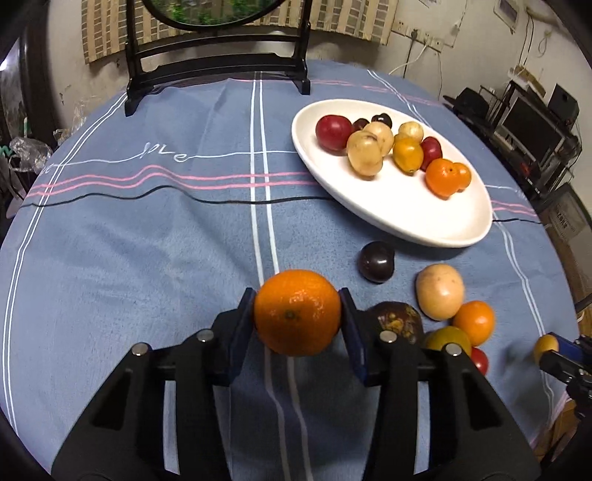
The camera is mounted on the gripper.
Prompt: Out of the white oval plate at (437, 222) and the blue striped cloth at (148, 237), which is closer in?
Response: The blue striped cloth is the nearer one.

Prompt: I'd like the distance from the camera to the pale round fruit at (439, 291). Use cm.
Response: Estimated at 14.0 cm.

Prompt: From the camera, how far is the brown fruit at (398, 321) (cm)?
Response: Close to 12.6 cm.

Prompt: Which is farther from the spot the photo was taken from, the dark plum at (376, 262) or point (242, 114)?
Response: Farther: point (242, 114)

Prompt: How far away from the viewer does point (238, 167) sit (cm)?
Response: It's 21.9 cm away.

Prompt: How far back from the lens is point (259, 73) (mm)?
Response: Roughly 417 mm.

